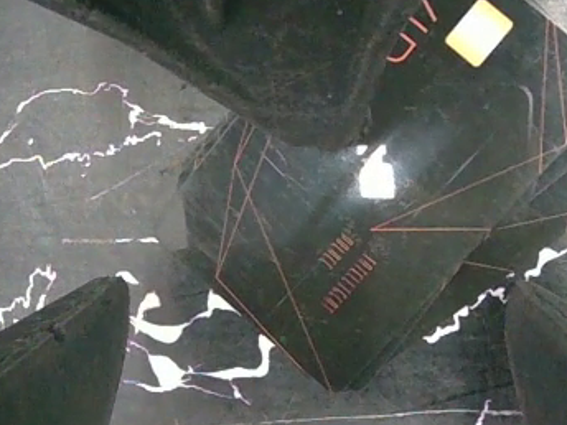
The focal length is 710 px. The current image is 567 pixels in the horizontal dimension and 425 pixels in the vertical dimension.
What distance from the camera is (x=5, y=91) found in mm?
173

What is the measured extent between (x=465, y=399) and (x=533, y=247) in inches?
1.45

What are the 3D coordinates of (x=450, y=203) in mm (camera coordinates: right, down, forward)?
(33, -2, 141)

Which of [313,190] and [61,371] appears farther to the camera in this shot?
[313,190]

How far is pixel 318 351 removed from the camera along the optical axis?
15.0 cm

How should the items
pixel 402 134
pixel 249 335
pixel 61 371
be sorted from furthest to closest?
1. pixel 249 335
2. pixel 402 134
3. pixel 61 371

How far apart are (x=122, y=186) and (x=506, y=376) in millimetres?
97

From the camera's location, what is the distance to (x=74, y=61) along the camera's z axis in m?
0.168

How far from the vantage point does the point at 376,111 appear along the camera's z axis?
14.2 centimetres

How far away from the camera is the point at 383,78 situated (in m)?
0.141

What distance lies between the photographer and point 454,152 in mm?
139

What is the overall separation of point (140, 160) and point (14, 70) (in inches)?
1.50

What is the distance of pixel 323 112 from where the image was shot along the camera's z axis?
0.107 meters

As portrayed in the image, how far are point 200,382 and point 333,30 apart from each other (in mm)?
104

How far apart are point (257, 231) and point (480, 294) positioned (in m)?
0.049

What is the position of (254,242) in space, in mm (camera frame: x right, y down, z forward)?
(-6, 6, 151)

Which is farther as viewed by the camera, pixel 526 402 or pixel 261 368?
pixel 261 368

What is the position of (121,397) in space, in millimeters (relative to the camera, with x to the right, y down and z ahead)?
(-39, 45, 174)

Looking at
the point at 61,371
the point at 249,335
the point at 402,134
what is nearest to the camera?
the point at 61,371

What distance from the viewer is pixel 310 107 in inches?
4.18

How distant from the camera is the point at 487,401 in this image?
0.154 m

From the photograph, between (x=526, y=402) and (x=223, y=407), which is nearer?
(x=526, y=402)
